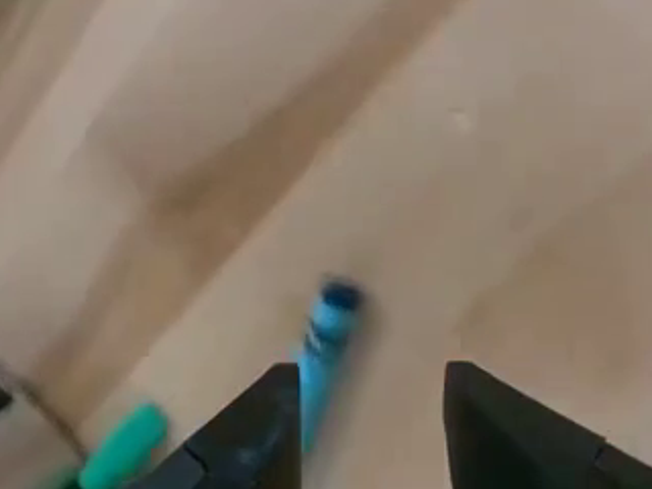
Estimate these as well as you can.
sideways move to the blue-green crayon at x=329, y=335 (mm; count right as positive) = -8
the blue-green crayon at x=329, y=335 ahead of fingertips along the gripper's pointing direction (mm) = 28
